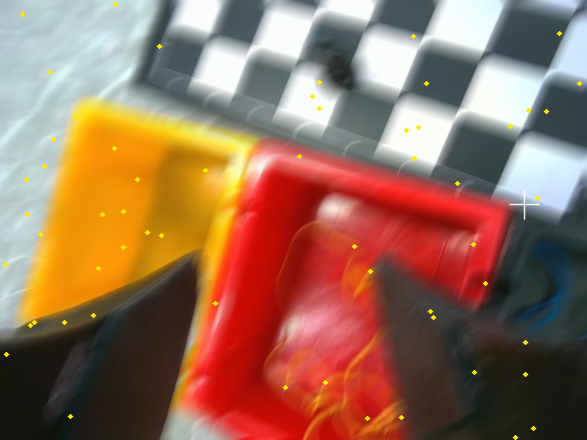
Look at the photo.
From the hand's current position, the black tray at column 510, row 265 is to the right.
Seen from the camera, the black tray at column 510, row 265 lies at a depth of 5.8 inches.
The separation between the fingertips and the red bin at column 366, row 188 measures 2.0 inches.
